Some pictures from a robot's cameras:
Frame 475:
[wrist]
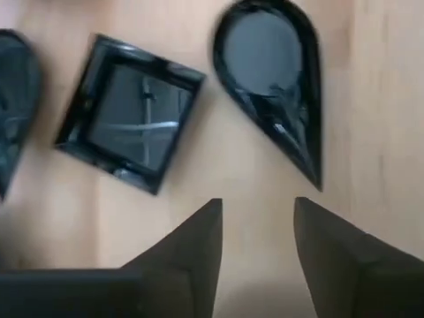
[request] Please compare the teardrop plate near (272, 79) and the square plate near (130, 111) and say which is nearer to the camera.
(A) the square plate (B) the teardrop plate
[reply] (B) the teardrop plate
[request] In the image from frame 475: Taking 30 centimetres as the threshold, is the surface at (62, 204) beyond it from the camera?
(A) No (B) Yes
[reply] (A) No
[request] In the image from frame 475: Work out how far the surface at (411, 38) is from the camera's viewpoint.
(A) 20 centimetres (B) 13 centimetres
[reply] (B) 13 centimetres
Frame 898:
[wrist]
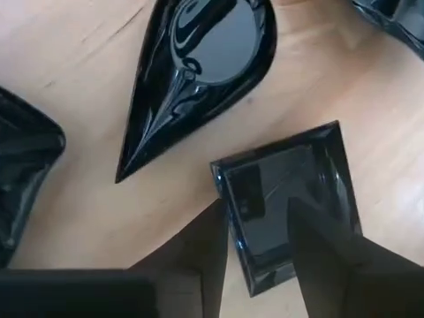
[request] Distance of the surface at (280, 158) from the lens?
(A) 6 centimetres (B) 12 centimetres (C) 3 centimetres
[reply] (B) 12 centimetres
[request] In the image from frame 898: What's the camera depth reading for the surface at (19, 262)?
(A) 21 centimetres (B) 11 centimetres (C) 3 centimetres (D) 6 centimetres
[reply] (B) 11 centimetres
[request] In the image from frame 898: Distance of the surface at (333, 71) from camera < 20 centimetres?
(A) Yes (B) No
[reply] (A) Yes
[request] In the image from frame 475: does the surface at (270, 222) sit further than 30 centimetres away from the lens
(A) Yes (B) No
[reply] (B) No
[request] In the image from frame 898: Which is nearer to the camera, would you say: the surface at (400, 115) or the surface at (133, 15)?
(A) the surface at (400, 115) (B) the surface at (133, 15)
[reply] (B) the surface at (133, 15)
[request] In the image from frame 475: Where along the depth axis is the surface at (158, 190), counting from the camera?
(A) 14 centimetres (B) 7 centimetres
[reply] (A) 14 centimetres
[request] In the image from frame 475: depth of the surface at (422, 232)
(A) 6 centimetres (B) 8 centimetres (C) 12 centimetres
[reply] (C) 12 centimetres
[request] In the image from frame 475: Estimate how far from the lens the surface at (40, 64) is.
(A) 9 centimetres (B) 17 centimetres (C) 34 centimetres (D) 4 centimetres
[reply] (B) 17 centimetres
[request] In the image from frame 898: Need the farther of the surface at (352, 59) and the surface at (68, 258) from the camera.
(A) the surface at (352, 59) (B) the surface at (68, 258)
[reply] (A) the surface at (352, 59)
